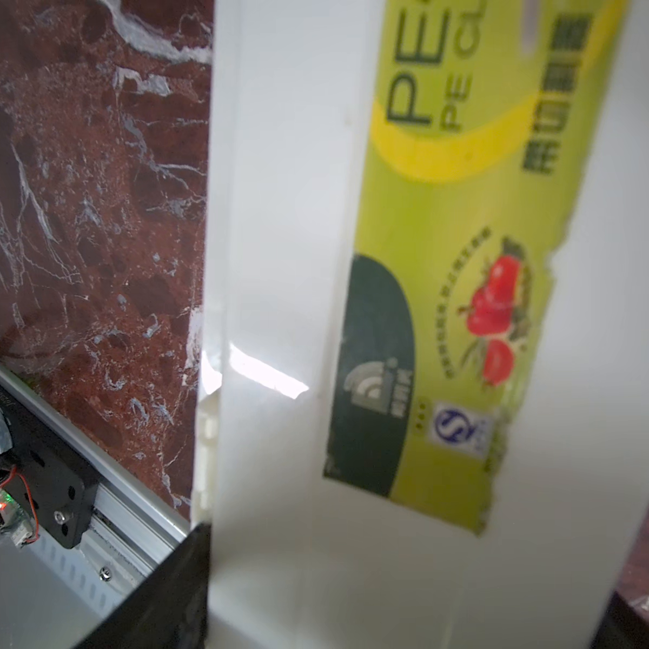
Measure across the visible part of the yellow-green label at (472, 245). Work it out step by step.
Physical span: about 2.6 cm
Endpoints: (358, 216), (544, 264)
Span in the image = sqrt((544 - 358)^2 + (264 - 216)^2) = 192 px
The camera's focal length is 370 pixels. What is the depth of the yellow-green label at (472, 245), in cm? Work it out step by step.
Depth = focal length * physical span / span in the image = 370 * 2.6 / 192 = 5.0 cm
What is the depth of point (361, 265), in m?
0.06
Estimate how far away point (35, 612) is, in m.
0.32
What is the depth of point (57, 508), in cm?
25.7
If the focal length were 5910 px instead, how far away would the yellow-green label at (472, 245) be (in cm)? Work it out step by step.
Depth = focal length * physical span / span in the image = 5910 * 2.6 / 192 = 80.0 cm
